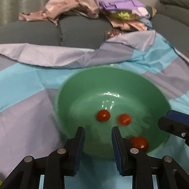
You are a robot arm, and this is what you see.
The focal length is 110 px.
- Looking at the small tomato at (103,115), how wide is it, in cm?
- 3.0 cm
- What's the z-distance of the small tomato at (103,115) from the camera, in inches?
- 9.1 in
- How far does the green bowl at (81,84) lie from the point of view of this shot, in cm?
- 24.0 cm
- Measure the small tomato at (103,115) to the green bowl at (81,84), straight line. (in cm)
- 8.0 cm
